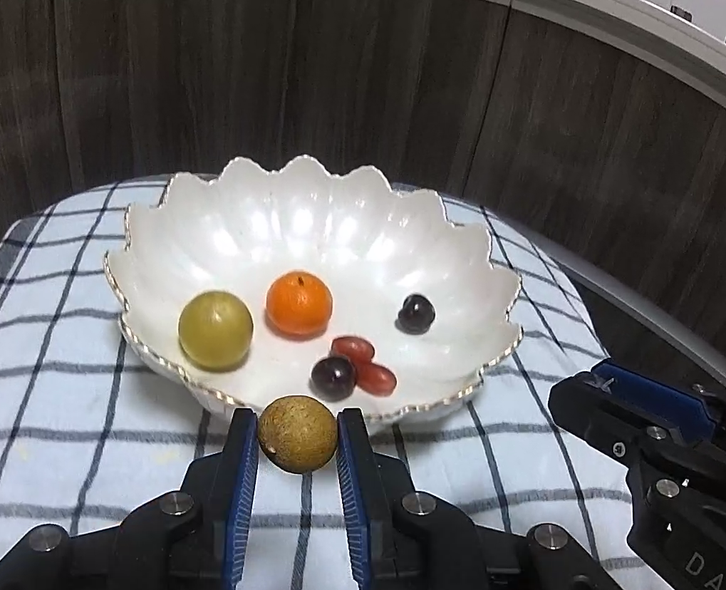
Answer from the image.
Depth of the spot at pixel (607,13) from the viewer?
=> 404 mm
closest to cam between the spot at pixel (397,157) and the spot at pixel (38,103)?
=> the spot at pixel (38,103)
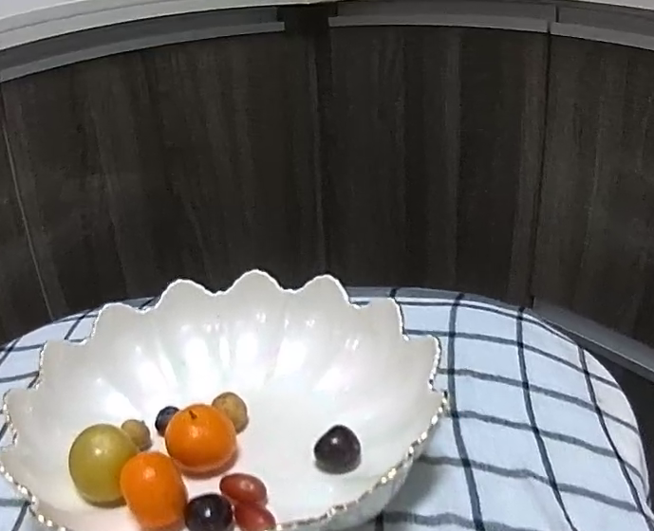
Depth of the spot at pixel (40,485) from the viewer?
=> 300 mm
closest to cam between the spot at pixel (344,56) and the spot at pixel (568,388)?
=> the spot at pixel (568,388)
